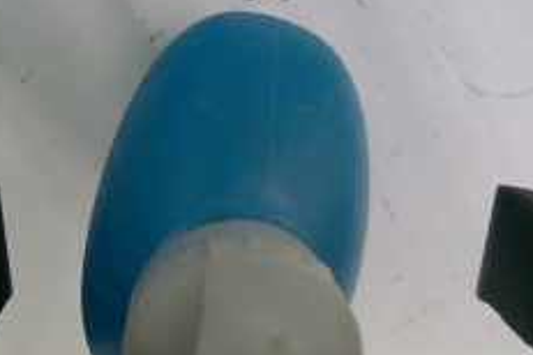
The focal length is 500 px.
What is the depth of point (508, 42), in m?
0.25
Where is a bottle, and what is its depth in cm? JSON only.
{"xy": [227, 231], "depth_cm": 7.2}
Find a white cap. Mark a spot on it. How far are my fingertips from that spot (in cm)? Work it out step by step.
Where the fingertips would meet: at (235, 204), depth ≈ 11.2 cm
White cap: at (241, 353), depth ≈ 6.1 cm
Forward = object depth - fingertip depth = 6.1 - 11.2 = -5.1 cm
Right of the fingertips ≈ -0.3 cm
Down from the fingertips ≈ 1.5 cm
Distance = √(forward² + right² + down²) = √((-5.1)² + (-0.3)² + 1.5²) = 5.3 cm
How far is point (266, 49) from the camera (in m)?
0.09
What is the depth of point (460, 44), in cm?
24.5
